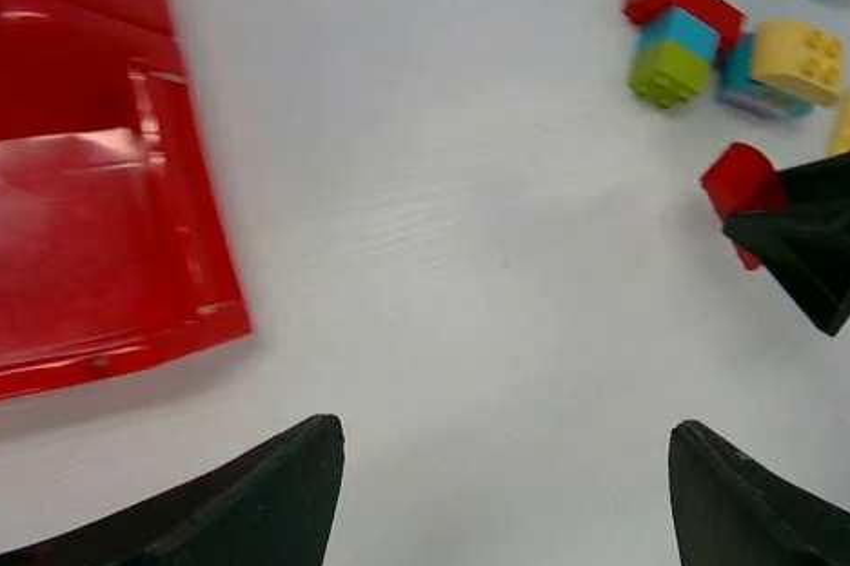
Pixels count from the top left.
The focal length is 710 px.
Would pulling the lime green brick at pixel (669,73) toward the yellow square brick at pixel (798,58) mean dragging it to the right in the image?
Yes.
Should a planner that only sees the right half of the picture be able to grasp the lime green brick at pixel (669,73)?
Yes.
